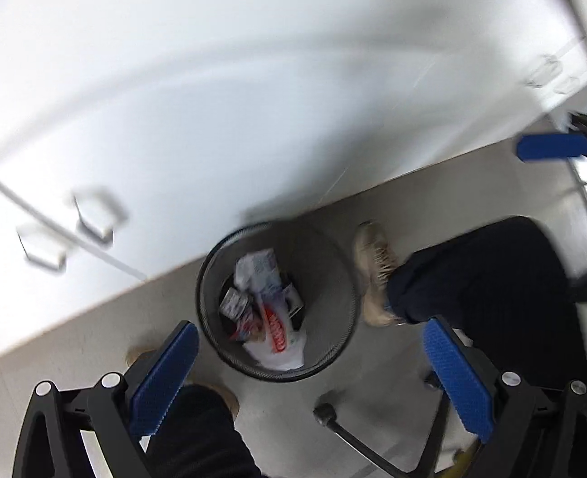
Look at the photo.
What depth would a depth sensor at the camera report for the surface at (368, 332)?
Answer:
716 mm.
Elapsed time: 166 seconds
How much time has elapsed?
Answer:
166 seconds
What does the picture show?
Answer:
A view from above of a bin with some litter in it on a grey floor, beside a white surface, with a person's legs and shoes and a gripper's blue-padded fingers in view.
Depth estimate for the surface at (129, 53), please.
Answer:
103 mm.
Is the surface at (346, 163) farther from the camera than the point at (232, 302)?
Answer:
No.
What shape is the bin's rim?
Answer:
The bin's rim is round.
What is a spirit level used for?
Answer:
It is used to check whether a surface is level or upright.
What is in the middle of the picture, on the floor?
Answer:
It is a waste bin with some rubbish inside.
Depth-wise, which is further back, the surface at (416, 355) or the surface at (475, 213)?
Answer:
The surface at (475, 213).
